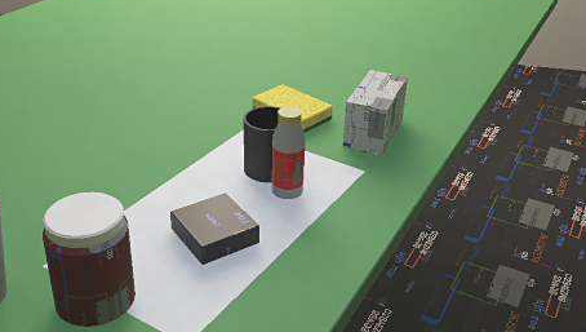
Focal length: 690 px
Please tell me whether the jar near (x=89, y=259) or the box near (x=374, y=113) is farther from the camera.
a: the jar b: the box

b: the box

From where this photo was taken, how far away is the bottle near (x=288, y=154)?
a: 42 cm b: 89 cm

b: 89 cm

which one closer to camera, point (x=341, y=159) or point (x=96, y=270)?
a: point (x=341, y=159) b: point (x=96, y=270)

b: point (x=96, y=270)

